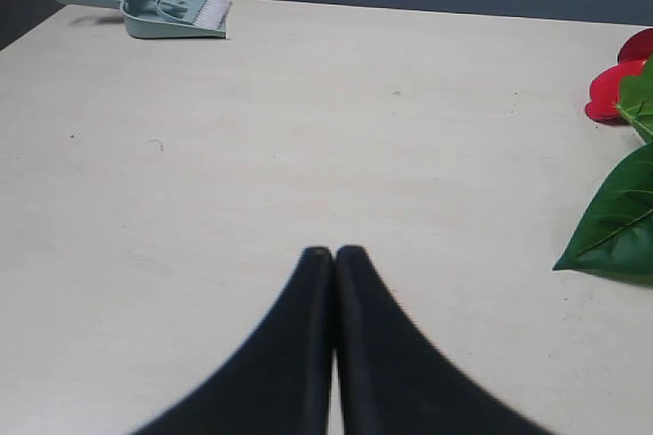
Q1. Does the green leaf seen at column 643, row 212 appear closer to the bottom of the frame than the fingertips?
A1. No

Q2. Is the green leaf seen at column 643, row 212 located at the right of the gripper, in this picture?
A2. Yes

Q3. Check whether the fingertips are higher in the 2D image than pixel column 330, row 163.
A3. No

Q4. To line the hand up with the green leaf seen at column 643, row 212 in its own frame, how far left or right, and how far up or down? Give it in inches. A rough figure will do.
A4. 7 to the right; 3 down

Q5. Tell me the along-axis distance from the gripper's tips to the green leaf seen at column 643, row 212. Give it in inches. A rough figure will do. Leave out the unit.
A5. 8

